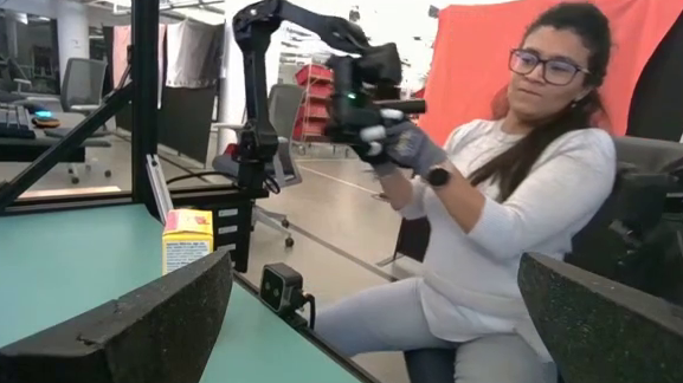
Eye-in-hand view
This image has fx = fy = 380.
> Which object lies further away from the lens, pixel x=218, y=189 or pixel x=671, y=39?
pixel x=671, y=39
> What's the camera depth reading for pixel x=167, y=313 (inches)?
2.9
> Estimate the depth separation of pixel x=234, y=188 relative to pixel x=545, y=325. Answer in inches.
33.1
